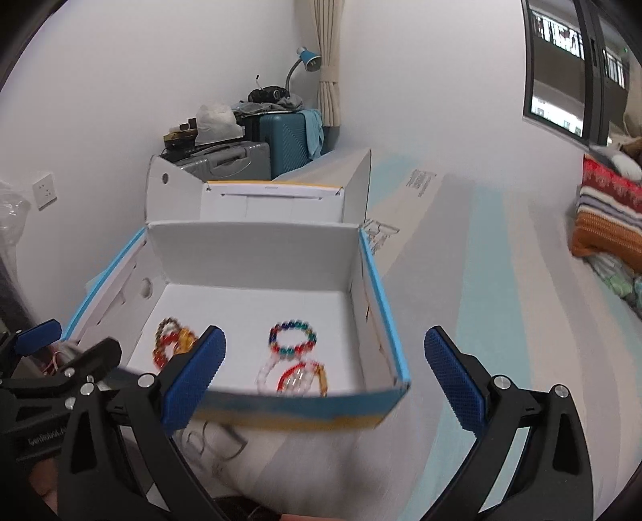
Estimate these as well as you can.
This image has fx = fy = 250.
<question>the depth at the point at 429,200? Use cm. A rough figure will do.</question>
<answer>Approximately 83 centimetres.</answer>
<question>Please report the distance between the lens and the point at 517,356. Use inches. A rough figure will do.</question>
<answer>About 11 inches.</answer>
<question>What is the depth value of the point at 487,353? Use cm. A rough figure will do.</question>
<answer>30 centimetres from the camera.</answer>
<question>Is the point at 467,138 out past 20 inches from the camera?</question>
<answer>yes</answer>
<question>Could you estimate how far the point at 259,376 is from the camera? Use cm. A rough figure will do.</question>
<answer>27 centimetres, roughly.</answer>
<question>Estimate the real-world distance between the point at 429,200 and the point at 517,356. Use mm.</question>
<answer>I get 668 millimetres.</answer>
